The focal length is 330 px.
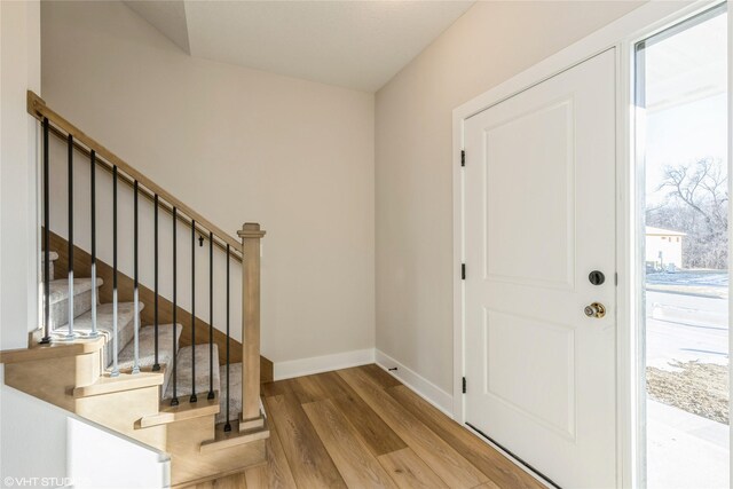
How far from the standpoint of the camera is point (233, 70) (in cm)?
263

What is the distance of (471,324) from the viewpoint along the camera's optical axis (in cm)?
203

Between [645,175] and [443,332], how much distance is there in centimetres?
144

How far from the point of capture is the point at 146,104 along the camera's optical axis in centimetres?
238

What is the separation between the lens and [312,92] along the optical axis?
9.50 feet

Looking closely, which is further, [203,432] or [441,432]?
[441,432]

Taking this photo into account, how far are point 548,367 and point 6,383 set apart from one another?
7.76 ft

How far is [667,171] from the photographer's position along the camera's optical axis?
1228 millimetres

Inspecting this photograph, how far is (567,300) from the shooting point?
4.88ft

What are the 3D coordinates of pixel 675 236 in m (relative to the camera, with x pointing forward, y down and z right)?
(1.21, -0.03, 1.13)

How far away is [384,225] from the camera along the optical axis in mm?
2994

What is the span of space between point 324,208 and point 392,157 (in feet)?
2.45

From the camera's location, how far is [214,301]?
102 inches

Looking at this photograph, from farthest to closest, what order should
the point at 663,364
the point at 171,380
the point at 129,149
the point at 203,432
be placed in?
the point at 129,149, the point at 171,380, the point at 203,432, the point at 663,364

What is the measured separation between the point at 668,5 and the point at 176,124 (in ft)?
9.20

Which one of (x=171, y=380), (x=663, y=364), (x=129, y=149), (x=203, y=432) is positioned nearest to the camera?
(x=663, y=364)

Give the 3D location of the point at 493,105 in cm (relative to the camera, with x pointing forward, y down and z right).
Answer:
(184, -78, 71)

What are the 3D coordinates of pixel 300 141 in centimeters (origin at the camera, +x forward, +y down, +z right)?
(285, -89, -57)

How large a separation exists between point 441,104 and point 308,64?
3.78 feet

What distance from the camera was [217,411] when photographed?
5.30 feet

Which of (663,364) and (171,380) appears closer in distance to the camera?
(663,364)

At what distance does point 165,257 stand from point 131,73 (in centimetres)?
133

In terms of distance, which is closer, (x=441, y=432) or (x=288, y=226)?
(x=441, y=432)
